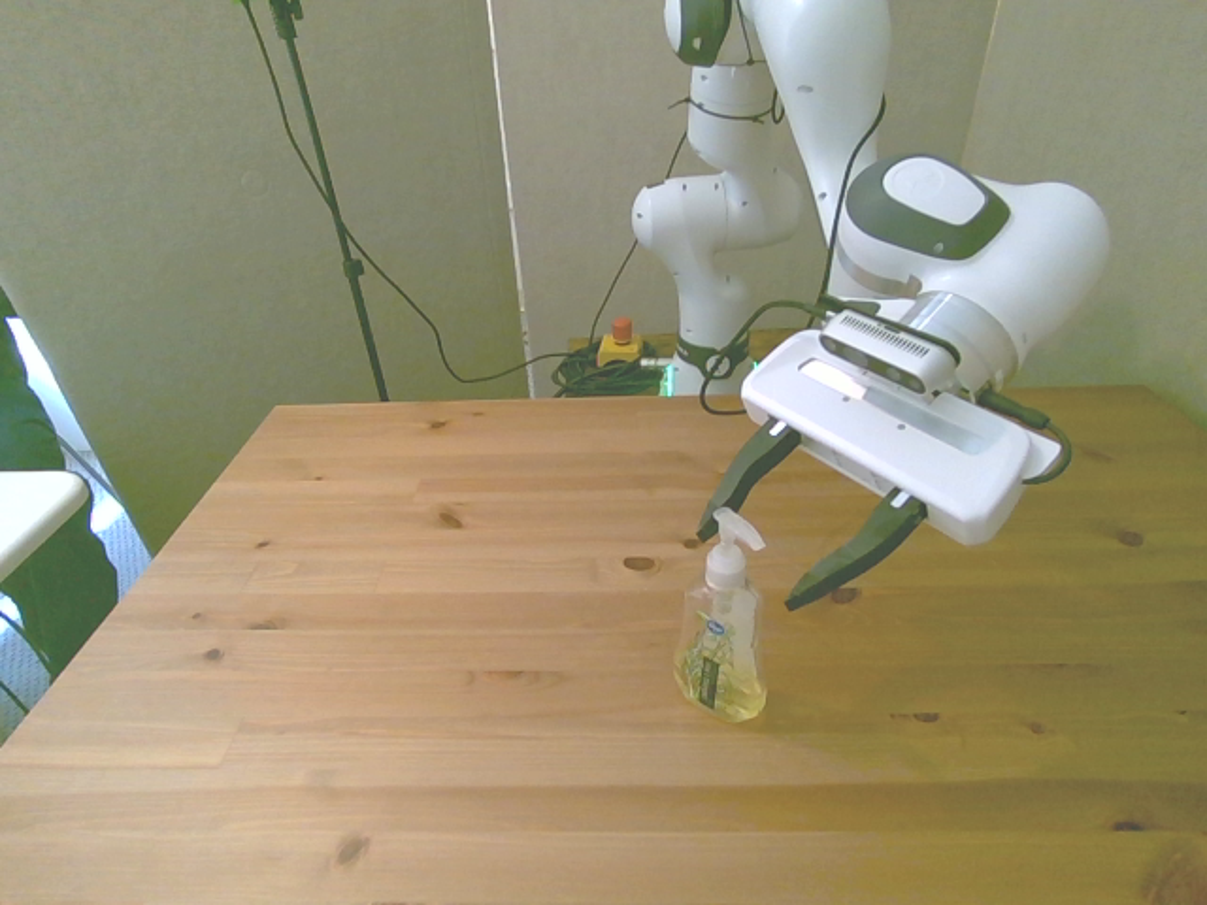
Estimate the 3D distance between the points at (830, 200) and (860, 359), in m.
0.224
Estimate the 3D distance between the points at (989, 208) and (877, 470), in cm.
19.5
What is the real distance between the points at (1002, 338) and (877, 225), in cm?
11.4
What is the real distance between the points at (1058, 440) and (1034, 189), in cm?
19.1
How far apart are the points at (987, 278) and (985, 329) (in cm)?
4.0
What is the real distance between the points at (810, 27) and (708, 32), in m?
0.178
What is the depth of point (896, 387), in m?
0.494
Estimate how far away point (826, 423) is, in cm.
50.1
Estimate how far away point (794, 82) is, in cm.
64.1
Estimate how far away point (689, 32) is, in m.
0.767
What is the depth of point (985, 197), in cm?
49.5
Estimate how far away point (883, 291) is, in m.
0.553
